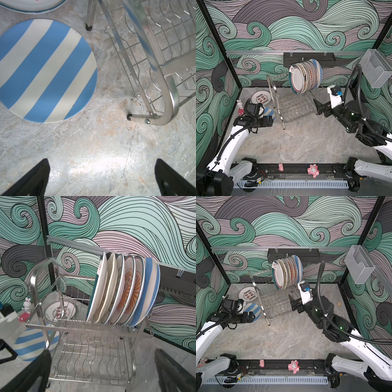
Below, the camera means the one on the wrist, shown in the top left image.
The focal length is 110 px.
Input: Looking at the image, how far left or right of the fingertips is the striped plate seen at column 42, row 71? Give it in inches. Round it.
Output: 5 in left
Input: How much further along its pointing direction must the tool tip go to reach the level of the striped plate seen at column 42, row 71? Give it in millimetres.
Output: 173 mm
